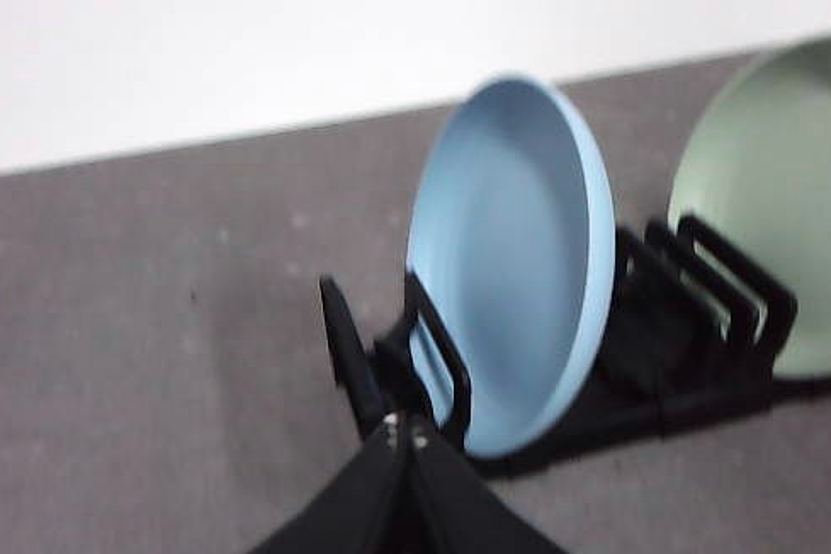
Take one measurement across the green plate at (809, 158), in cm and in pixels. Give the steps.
Real size ≈ 20.2 cm
Opposite edges: (802, 43), (802, 376)
Size in the image = 376 - 43 = 333 px
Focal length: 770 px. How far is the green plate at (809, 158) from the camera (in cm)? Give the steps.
Distance = focal length * real size / size in the image = 770 * 20.2 / 333 = 46.7 cm
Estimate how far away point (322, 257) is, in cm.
61.3
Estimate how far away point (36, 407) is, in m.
0.491
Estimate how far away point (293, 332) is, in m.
0.538
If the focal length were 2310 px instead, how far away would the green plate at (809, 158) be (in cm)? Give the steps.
Distance = focal length * real size / size in the image = 2310 * 20.2 / 333 = 140.1 cm
